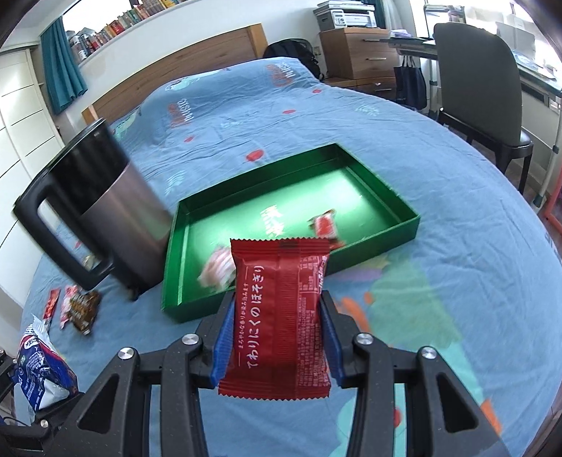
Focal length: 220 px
In this picture, how far from the camera is the spot at (175, 160), in mm? ~596 mm
Depth of the spot at (261, 259) from the viewer, in mm? ~117 mm
Depth ordering question: the spot at (412, 72) in front of the spot at (211, 256) relative to the camera? No
quick check: the spot at (144, 206) or the spot at (339, 279) closer to cam? The spot at (339, 279)
